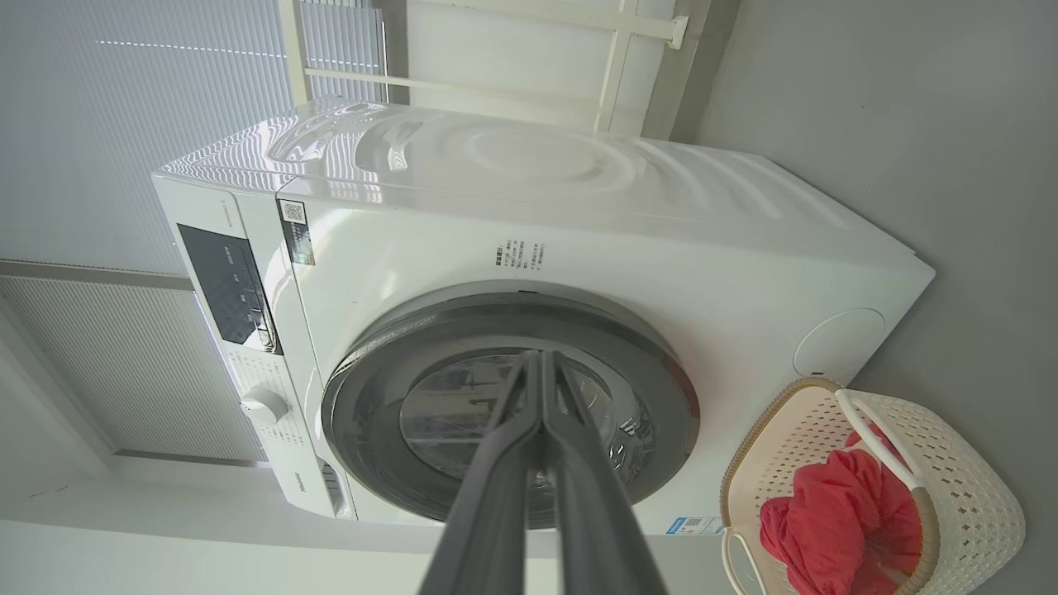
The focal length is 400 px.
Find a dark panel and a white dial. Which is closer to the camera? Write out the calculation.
Dark panel: pixel (227, 285), depth ≈ 43.0 cm
White dial: pixel (262, 404), depth ≈ 51.7 cm
Comparison: 43.0 < 51.7
Closer: dark panel
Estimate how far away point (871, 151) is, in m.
0.55
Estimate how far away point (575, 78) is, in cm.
116.2
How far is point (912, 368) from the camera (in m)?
0.47
